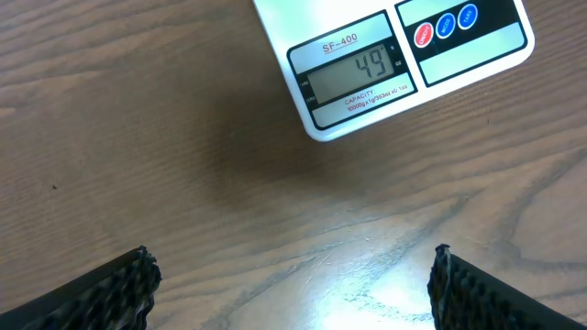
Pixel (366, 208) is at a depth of 7.7 inches.
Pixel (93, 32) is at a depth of 8.5 inches.
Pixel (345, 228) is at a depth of 7.7 inches.
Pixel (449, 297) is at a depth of 3.5 inches.
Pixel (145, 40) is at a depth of 8.4 inches.
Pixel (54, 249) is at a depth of 8.1 inches.
